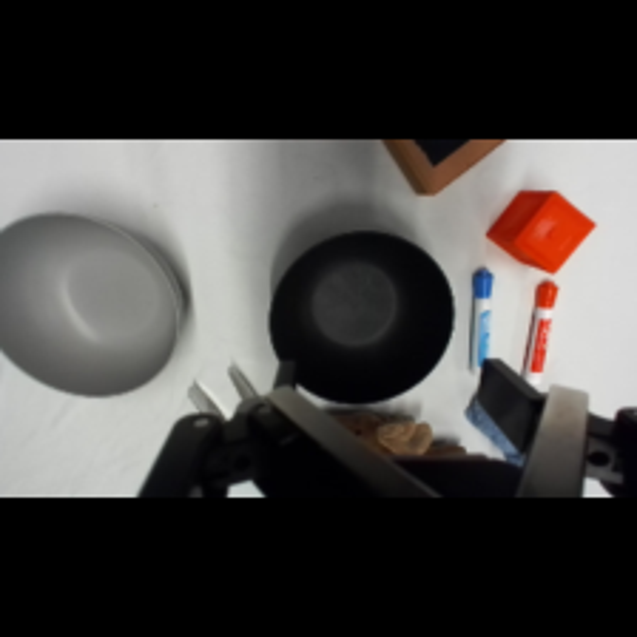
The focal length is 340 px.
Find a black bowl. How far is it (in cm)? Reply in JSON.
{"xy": [362, 317], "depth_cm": 38.0}
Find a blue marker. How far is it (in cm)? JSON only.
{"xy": [482, 282], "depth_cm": 36.3}
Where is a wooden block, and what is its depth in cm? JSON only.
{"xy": [430, 166], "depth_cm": 30.2}
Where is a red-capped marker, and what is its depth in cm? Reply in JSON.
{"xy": [547, 294], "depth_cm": 36.9}
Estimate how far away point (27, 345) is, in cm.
33.2
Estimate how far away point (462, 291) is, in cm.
37.8
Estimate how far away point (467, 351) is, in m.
0.40
